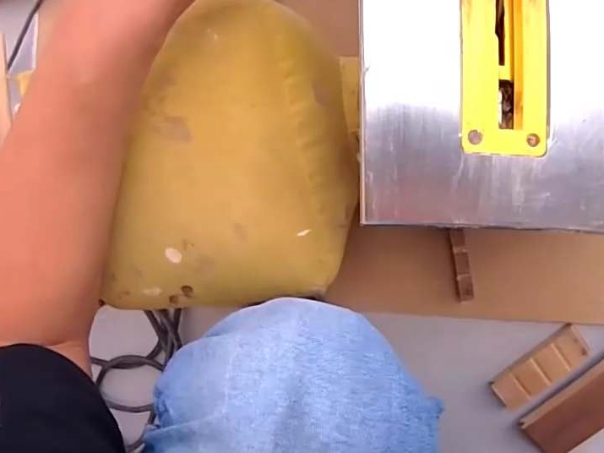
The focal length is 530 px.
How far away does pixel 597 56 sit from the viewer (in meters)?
0.26

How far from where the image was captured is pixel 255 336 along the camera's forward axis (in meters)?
0.23

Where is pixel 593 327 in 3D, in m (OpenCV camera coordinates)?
(0.357, 0.113, 0.563)

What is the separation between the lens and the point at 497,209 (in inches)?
11.22

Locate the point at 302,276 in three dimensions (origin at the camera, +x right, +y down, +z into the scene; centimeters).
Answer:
(0.0, 3.5, 37.3)

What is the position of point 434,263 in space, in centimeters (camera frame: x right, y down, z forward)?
(14.5, 3.9, 56.1)

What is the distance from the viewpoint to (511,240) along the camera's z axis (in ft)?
1.83

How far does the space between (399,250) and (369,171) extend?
0.943 ft

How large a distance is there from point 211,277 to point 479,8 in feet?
0.82

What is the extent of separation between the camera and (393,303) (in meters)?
0.58

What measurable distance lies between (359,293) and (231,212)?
0.930 feet

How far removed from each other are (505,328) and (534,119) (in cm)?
36.9

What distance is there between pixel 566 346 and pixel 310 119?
0.42 m

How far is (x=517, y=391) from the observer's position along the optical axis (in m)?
0.58

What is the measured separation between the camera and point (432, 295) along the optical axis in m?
0.57

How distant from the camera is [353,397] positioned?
8.03 inches

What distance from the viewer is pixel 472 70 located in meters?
0.27

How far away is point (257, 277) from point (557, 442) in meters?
0.48
